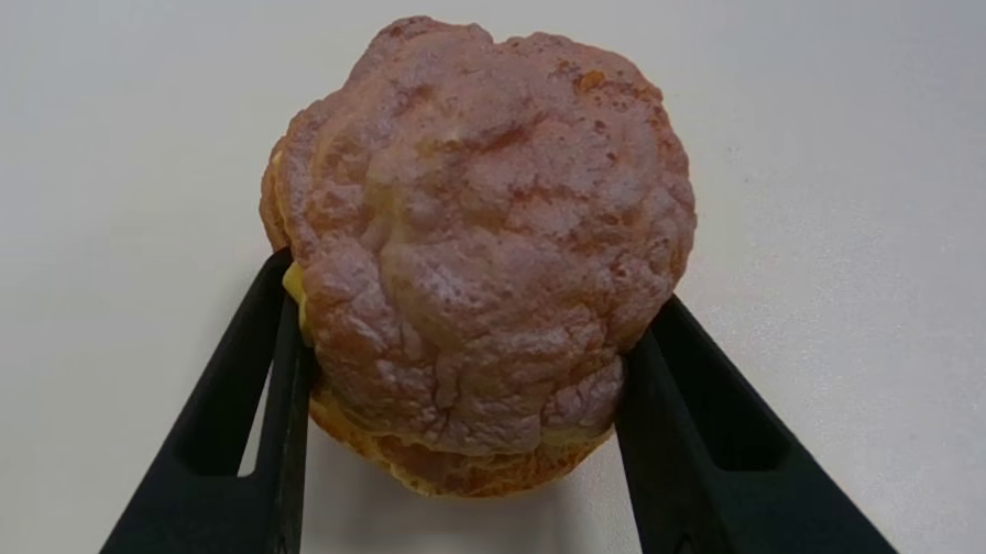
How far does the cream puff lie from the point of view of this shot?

97 millimeters.

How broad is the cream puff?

66 millimeters.

